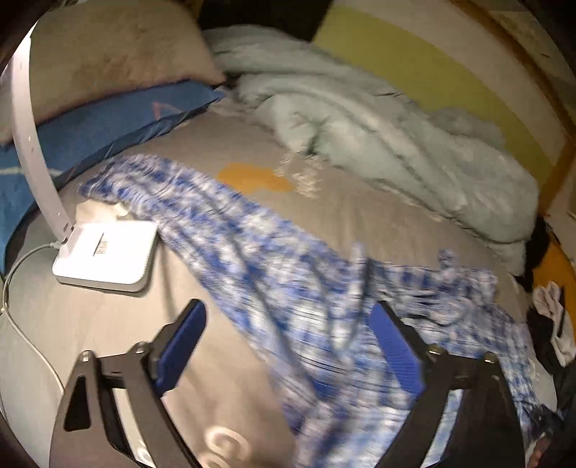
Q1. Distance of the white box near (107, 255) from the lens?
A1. 167 millimetres.

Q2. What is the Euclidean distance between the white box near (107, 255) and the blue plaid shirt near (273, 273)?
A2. 182 millimetres.

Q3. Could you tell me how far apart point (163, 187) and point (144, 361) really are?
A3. 274 millimetres.

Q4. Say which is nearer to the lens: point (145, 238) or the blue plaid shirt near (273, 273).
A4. Point (145, 238).

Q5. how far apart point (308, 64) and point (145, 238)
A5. 557 millimetres.

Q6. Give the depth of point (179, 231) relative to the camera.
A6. 220 millimetres.

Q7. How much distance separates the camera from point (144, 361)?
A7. 57 millimetres.

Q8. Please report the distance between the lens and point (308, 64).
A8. 441 millimetres.

